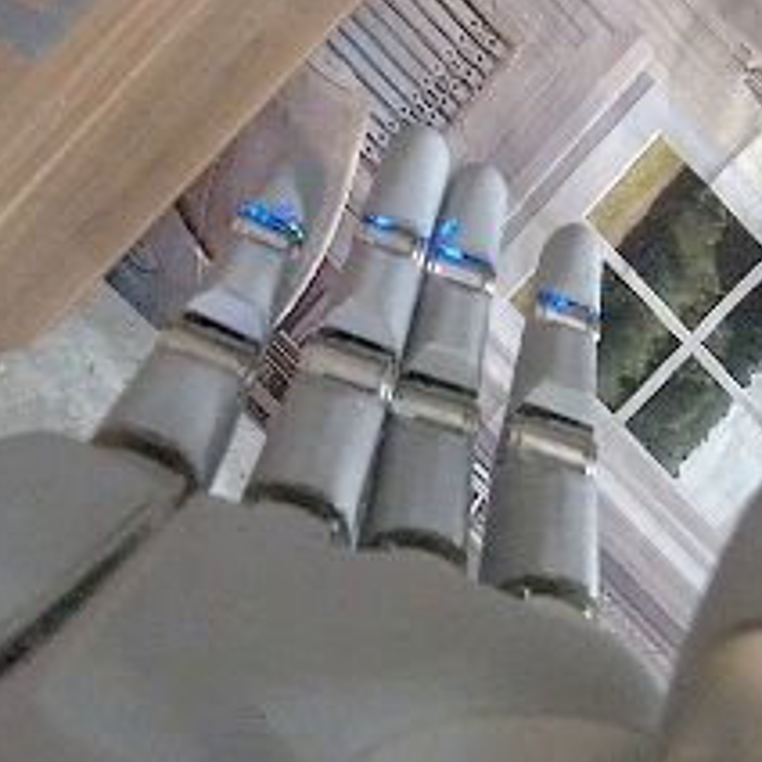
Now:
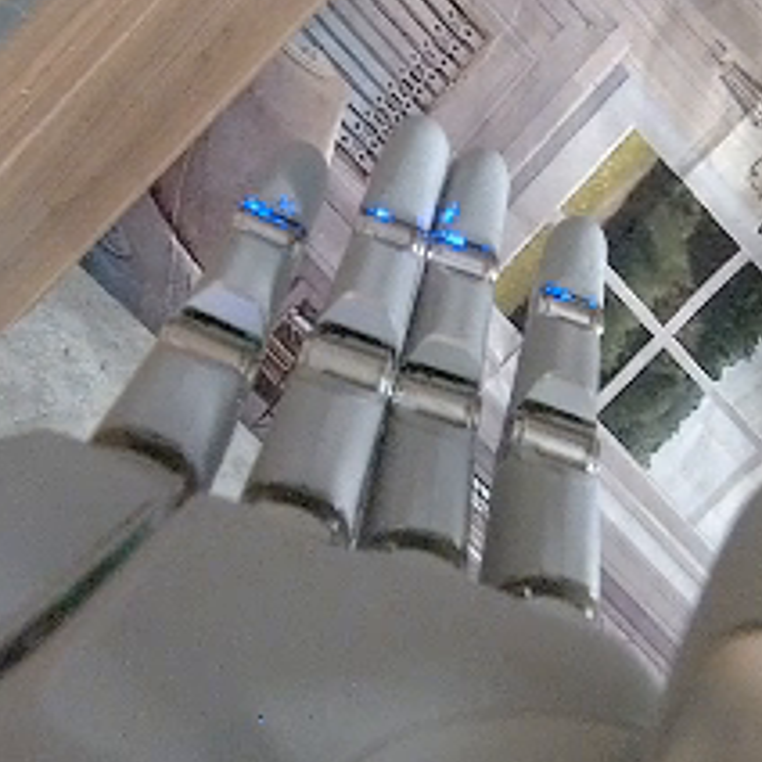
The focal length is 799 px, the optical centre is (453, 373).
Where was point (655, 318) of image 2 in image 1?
[683, 324]
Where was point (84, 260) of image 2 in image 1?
[111, 275]
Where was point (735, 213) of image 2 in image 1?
[761, 218]
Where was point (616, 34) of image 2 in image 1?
[640, 41]
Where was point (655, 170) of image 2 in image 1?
[682, 176]
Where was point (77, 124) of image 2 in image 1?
[109, 135]
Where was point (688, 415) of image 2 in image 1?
[717, 422]
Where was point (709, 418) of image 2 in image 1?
[739, 426]
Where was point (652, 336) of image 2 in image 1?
[680, 342]
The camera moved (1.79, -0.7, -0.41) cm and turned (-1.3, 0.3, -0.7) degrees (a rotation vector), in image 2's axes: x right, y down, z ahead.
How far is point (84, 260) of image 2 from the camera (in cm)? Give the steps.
Same point in image 1: (111, 275)
Lens distortion: small, but non-square pixels can throw off triangulation
Estimated depth ~ 63.3 cm
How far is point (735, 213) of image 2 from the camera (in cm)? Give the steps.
Same point in image 1: (761, 218)
Lens distortion: small, but non-square pixels can throw off triangulation
Estimated depth ~ 61.0 cm
